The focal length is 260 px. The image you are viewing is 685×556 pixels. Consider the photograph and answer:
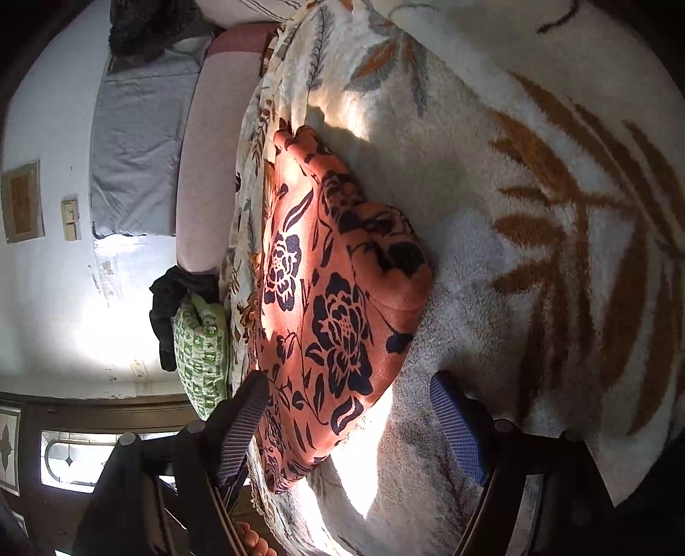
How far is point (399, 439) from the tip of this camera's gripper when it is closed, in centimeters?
5.6

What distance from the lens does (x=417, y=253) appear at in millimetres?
98

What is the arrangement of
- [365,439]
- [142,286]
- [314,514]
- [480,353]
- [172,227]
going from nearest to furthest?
1. [480,353]
2. [365,439]
3. [314,514]
4. [172,227]
5. [142,286]

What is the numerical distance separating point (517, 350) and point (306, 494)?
34.5 cm

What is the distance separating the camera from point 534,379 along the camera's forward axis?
7.5 centimetres

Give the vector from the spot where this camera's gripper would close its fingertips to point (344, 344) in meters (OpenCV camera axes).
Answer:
(-0.003, -0.011, 0.023)

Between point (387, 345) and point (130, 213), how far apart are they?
0.89m

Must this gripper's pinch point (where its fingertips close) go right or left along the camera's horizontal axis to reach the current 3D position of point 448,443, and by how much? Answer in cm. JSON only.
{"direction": "right", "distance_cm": 4.8}

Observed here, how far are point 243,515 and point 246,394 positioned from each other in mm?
1313

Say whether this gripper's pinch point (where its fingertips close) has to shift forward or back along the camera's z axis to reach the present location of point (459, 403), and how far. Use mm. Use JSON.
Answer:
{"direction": "back", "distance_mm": 43}

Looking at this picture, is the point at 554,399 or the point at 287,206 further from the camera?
the point at 287,206

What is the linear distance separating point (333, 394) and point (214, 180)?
607 millimetres

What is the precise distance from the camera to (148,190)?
1.845 ft

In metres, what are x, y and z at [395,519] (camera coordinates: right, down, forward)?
(0.034, 0.157, 0.139)

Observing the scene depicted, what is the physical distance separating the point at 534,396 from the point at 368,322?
7.7 cm

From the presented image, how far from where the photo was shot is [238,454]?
77mm

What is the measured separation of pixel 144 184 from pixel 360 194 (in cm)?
77.4

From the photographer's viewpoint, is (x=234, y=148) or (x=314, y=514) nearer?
(x=314, y=514)

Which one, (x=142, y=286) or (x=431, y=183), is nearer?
(x=431, y=183)

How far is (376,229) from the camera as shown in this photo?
11.5 cm

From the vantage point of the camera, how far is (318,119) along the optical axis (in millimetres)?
214

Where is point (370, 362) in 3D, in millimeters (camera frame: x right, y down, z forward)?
(11, 28, 120)

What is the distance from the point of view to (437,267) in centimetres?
11.3

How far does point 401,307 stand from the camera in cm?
9.1

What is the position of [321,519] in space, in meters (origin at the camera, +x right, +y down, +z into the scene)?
(-0.033, 0.284, 0.253)

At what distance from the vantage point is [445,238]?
0.11m

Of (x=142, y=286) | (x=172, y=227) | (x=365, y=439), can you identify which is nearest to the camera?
(x=365, y=439)
